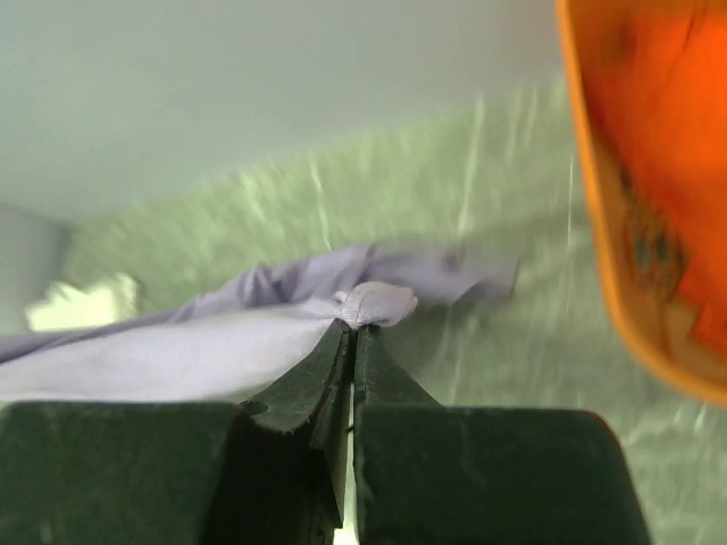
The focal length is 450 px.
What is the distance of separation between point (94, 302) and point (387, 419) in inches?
32.05

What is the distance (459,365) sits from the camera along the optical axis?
478mm

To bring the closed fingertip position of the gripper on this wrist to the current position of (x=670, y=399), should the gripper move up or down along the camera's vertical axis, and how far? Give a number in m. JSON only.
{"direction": "down", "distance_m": 0.097}

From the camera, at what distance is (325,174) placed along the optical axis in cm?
61.4

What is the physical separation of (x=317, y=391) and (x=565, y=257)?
0.432 m

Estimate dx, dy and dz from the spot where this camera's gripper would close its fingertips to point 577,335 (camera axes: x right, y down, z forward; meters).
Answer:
(0.208, 0.046, 0.289)

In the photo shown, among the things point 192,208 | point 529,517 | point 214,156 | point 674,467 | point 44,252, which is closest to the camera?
point 529,517

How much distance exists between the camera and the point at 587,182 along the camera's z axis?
312 mm

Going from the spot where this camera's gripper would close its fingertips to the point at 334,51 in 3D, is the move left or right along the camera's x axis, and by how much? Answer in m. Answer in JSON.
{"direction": "left", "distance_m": 0.035}

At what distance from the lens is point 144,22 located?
42.7 centimetres

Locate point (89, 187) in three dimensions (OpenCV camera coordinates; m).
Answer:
(-0.473, -0.138, 0.738)

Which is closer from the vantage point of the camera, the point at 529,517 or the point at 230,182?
the point at 529,517

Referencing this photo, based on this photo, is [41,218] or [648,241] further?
[41,218]

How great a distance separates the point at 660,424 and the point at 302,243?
443 millimetres

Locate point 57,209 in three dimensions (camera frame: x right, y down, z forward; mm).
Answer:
(-579, -112, 811)

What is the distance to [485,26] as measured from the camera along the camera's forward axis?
45.2 cm

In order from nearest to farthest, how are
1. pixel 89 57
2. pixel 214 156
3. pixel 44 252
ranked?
pixel 89 57
pixel 214 156
pixel 44 252

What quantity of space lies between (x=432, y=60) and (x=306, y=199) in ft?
0.794

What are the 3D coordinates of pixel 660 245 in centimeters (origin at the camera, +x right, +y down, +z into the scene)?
(26.2, -2.2, 40.2)

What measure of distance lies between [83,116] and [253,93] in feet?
0.744

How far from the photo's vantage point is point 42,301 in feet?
2.675

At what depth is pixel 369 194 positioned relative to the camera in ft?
1.891

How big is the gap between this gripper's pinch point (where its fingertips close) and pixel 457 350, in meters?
0.354

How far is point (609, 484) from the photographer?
0.030 meters

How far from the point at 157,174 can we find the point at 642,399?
0.714 m

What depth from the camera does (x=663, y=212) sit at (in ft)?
1.330
